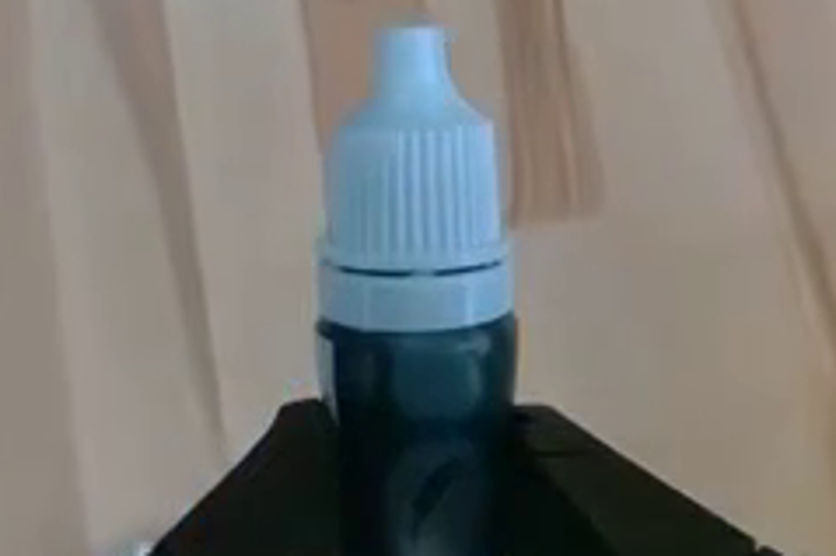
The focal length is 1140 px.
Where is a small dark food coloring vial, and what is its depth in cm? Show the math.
Pixel: (414, 257)
Endpoints: (320, 305), (508, 305)
Size in the image = 508 - 320 = 188 px
True size ≈ 1.6 cm
Depth = focal length · true size / size in the image = 1140 · 1.6 / 188 = 9.7 cm
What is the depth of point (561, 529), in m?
0.09
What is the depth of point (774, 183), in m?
0.35
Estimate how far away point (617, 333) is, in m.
0.35
